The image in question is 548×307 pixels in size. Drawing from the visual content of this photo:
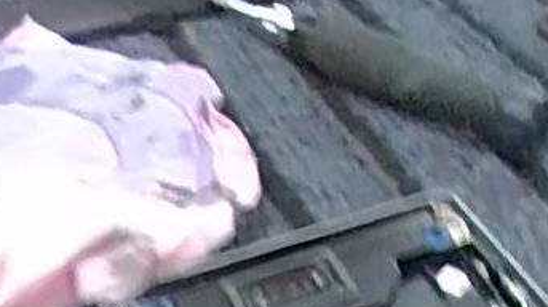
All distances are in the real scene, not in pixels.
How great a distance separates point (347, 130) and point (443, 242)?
0.070 m

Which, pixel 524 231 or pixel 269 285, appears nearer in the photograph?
pixel 269 285

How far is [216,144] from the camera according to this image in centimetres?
28.9

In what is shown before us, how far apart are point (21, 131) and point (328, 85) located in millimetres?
100

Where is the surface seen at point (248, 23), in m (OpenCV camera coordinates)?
(-0.009, -0.047, 0.354)

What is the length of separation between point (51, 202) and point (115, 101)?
0.163 feet

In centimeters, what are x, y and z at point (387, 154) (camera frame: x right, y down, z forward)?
(3.5, 0.0, 30.6)

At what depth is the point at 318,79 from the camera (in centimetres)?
33.1

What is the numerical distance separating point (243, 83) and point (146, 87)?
0.037m

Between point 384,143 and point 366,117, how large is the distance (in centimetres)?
1.4

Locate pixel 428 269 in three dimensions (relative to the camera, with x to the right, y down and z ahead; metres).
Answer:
(0.039, 0.029, 0.248)

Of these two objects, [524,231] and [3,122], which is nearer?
[524,231]

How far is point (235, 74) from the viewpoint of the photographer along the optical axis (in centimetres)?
35.1

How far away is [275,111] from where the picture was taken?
330 millimetres

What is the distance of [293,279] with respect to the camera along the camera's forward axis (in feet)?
0.801

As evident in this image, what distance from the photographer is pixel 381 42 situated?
13.23 inches

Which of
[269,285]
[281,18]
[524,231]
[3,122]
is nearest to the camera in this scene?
[269,285]

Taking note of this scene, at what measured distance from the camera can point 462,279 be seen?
9.66 inches

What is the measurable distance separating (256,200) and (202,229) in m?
0.024

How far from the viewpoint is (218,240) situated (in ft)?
0.839

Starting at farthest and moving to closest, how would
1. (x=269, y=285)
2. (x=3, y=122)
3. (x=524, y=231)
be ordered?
(x=3, y=122), (x=524, y=231), (x=269, y=285)

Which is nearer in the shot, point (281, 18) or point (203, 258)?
point (203, 258)

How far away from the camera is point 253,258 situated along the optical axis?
0.822 feet
